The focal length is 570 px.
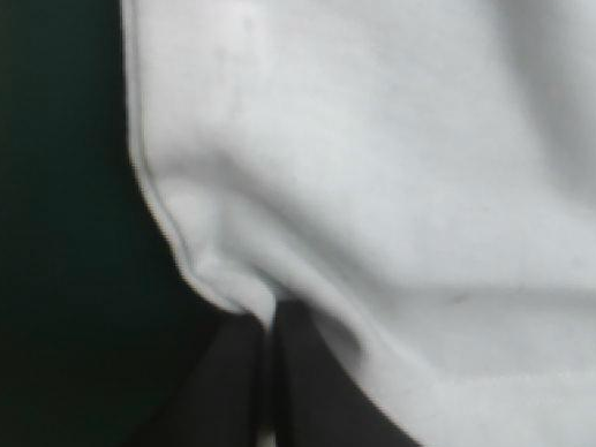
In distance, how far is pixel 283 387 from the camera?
93 millimetres

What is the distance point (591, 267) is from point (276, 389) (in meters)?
0.074

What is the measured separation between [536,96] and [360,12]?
3.8 centimetres

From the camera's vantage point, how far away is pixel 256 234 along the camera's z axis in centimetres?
10.8

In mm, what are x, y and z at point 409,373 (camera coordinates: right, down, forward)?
(25, 34, 132)

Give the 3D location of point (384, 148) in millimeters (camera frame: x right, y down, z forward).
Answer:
(16, -14, 109)

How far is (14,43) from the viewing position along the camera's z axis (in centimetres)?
8.3

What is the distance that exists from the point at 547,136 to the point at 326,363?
0.063 m

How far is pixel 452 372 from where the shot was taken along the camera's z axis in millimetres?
137

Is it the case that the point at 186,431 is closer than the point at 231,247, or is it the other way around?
the point at 186,431

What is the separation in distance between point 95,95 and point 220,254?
37 mm

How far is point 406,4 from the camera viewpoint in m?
0.099

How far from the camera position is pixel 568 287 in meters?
0.130

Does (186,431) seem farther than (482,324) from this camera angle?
No

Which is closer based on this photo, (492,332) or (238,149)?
(238,149)

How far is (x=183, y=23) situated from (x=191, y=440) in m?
0.061

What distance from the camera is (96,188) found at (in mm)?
96

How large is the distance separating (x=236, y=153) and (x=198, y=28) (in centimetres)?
2.2

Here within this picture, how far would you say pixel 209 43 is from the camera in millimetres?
92

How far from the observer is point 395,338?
0.128 meters

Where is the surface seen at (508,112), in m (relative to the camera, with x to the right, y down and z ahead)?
(0.040, -0.021, 0.111)
